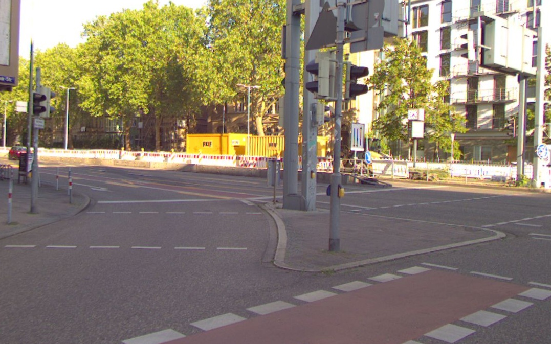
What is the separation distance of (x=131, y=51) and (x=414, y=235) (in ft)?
194

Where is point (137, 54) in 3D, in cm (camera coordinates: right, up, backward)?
(-1745, 1427, -6215)

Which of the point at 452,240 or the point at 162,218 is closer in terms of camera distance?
the point at 452,240

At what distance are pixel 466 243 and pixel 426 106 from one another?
39325 mm

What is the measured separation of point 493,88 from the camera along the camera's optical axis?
175ft

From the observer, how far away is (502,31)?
21.4m

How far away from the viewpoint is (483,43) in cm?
2162

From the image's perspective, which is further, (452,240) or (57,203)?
(57,203)

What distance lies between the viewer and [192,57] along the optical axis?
4944cm

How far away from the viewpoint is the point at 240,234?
951cm

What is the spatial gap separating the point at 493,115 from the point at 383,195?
3947cm

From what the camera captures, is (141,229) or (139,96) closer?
(141,229)

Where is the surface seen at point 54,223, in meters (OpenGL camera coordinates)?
(-4.67, -1.07, -10.28)

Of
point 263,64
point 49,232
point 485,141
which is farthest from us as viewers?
point 485,141

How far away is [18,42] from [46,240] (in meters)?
7.82

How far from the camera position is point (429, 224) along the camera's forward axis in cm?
1143

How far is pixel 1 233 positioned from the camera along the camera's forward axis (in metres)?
8.89

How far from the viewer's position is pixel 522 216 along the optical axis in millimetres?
13287

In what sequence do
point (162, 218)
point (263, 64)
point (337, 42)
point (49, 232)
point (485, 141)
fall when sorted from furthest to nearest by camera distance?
point (485, 141) > point (263, 64) > point (162, 218) > point (49, 232) > point (337, 42)

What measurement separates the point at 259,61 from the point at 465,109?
22.1 metres

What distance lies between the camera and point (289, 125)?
1389cm

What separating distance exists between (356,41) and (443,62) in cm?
5217

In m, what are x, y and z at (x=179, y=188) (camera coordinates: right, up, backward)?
(-3.83, -0.63, -19.91)
